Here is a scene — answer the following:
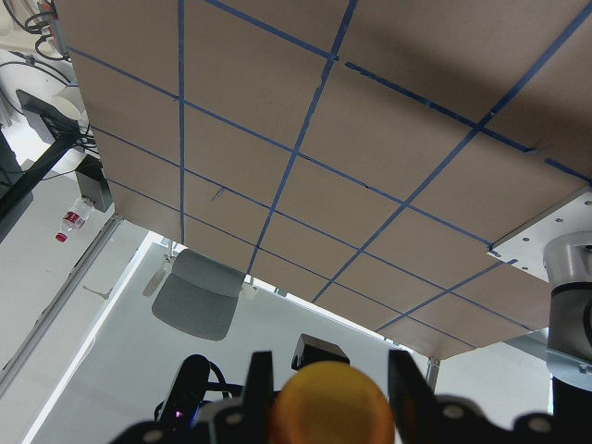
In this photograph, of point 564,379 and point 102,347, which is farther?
point 102,347

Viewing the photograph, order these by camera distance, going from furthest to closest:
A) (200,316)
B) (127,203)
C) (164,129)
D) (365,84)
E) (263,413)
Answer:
(200,316) → (127,203) → (164,129) → (365,84) → (263,413)

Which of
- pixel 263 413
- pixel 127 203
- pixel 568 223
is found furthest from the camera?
pixel 127 203

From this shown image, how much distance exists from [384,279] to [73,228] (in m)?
1.023

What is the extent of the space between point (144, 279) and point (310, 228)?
1.654m

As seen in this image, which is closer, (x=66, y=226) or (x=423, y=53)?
(x=423, y=53)

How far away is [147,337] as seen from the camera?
7.569 feet

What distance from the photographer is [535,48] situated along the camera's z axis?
1.674 feet

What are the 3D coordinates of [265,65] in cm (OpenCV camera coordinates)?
(-5.8, -24.4, 67.8)

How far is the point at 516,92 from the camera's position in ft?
1.853

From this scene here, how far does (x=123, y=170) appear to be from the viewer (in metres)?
1.154

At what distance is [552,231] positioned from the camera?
0.742 m

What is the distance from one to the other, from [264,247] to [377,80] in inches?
28.05

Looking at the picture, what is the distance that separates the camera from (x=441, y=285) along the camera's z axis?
1.060m

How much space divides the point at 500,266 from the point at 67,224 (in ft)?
4.186

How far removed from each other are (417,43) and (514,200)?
1.102 ft

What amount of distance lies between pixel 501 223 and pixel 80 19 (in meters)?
0.833

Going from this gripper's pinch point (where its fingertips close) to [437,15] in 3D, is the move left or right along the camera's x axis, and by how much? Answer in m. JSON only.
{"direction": "right", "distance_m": 0.154}

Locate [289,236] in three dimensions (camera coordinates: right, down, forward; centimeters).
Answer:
(-3.3, 4.5, 112.7)

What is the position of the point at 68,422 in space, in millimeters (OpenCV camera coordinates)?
(-1169, 1021, 2137)

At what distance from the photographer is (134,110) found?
904 millimetres

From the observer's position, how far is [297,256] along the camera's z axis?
3.974ft

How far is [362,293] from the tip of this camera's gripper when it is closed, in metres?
1.126

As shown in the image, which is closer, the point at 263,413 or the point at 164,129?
the point at 263,413

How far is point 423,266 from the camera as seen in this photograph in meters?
1.017

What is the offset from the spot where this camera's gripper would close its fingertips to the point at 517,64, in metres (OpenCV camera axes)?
(0.260, -0.254, 0.374)

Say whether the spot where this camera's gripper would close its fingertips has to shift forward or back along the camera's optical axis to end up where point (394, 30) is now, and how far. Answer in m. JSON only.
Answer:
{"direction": "forward", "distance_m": 0.394}
